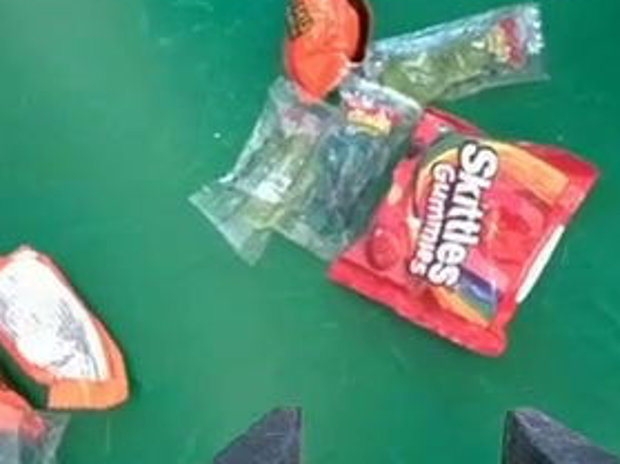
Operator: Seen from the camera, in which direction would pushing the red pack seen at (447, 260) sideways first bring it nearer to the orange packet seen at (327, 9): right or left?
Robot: Left
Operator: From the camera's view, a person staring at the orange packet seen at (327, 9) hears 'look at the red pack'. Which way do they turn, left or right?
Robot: Right
